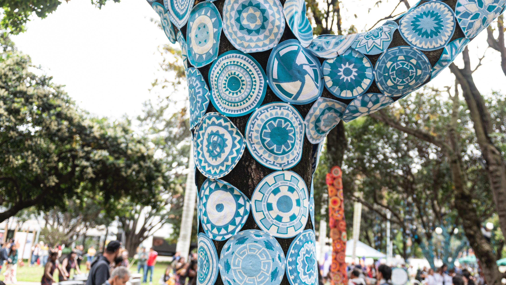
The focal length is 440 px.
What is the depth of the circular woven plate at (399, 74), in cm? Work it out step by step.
Edge pixels: (374, 71), (431, 71)
Real span ~ 21.7 cm
Apparent span = 431 - 374 = 57 px
Depth = focal length * real span / apparent span = 440 * 21.7 / 57 = 167.5 cm
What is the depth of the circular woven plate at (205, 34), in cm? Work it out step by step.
Edge pixels: (207, 1), (197, 67)
Real span ~ 27.4 cm
Apparent span = sqrt((207 - 197)**2 + (67 - 1)**2) = 67 px
Depth = focal length * real span / apparent span = 440 * 27.4 / 67 = 179.9 cm
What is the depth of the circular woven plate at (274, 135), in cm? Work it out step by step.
Edge pixels: (276, 102), (276, 170)
Real span ~ 26.0 cm
Apparent span = 170 - 102 = 68 px
Depth = focal length * real span / apparent span = 440 * 26.0 / 68 = 168.2 cm
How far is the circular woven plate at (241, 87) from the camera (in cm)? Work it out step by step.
Edge pixels: (237, 50), (237, 116)
Real span ~ 25.7 cm
Apparent span = 116 - 50 = 66 px
Depth = focal length * real span / apparent span = 440 * 25.7 / 66 = 171.3 cm
